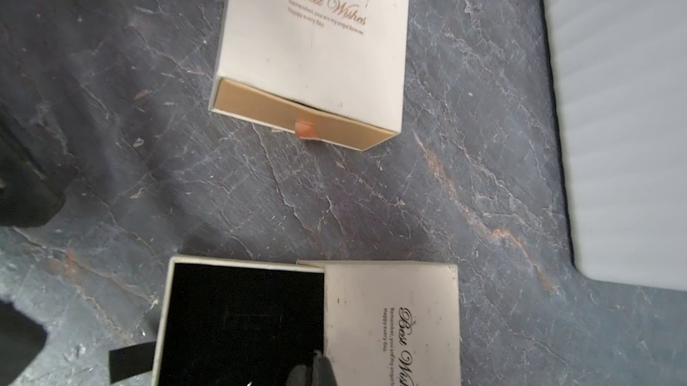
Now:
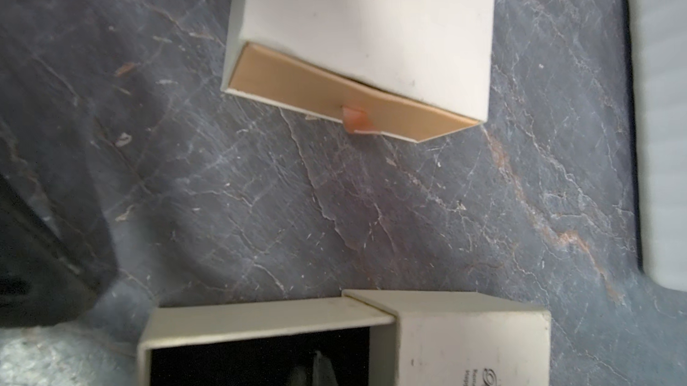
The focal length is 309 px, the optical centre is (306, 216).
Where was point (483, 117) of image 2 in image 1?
[398, 130]
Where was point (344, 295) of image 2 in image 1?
[298, 262]
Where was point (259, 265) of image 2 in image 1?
[234, 236]
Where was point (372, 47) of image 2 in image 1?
[310, 80]
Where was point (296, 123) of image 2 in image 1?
[264, 134]
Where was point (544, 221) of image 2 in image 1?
[477, 218]
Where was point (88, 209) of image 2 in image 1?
[112, 188]
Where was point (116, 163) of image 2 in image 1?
[133, 158]
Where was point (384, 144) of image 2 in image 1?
[334, 151]
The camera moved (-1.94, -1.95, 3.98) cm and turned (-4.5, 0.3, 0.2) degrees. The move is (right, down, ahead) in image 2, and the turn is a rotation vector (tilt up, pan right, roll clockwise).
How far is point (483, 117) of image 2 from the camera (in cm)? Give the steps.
Match in image 1: (398, 130)
Lens distortion: small, but non-square pixels can throw off triangulation
Estimated depth ≈ 11.3 cm
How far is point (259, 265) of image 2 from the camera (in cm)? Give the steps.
Match in image 1: (234, 236)
Lens distortion: small
Without the rotation = (234, 236) rotated by (4.5, -0.3, -0.2) degrees = (232, 212)
Disparity in y = 212 - 265 = -53 px
Pixels from centre = 212 - 216 = -4 px
Depth = (focal length × move down - pixels from centre × move ahead) / disparity = (309 × (-1.95) - (-4) × 3.98) / (-53) = (-602.55 - (-15.92)) / (-53) = -586.63 / (-53) = 11.1 cm
